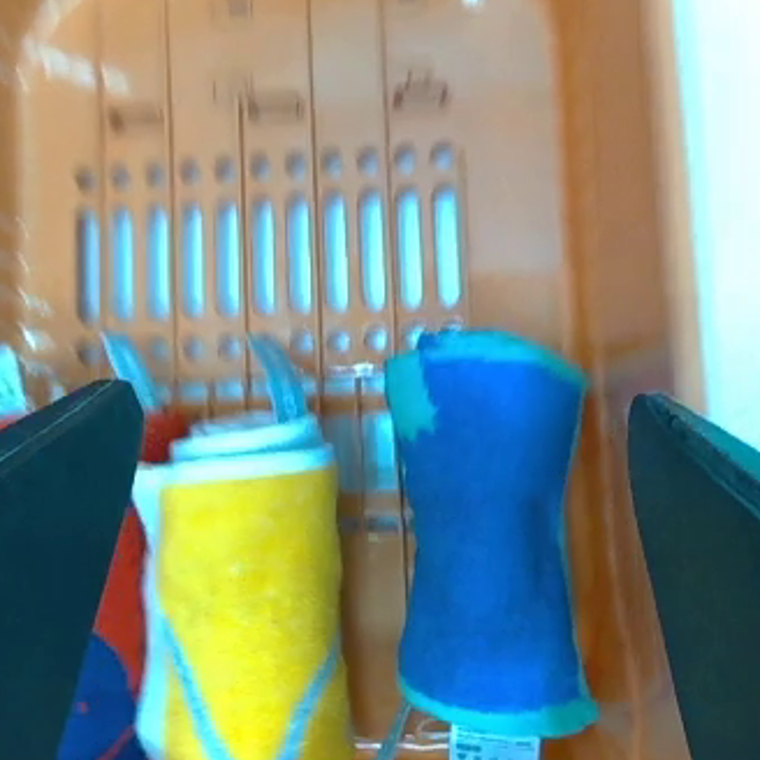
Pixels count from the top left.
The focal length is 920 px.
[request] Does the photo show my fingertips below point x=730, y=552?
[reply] No.
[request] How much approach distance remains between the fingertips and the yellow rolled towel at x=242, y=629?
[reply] 28 mm.
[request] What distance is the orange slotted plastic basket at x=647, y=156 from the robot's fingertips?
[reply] 135 mm.
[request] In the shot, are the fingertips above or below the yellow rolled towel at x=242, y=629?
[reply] Above.
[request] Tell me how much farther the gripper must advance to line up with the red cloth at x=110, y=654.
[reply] 27 mm.
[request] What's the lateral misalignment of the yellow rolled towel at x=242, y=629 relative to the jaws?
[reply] 52 mm left.
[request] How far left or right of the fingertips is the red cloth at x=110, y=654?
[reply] 104 mm left.
